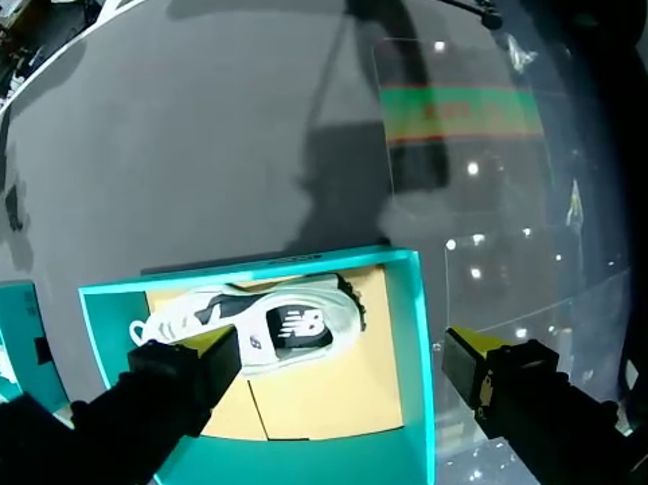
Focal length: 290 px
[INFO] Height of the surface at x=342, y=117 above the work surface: 0.0 cm
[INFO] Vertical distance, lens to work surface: 36.7 cm
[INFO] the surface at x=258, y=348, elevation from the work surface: 10.6 cm
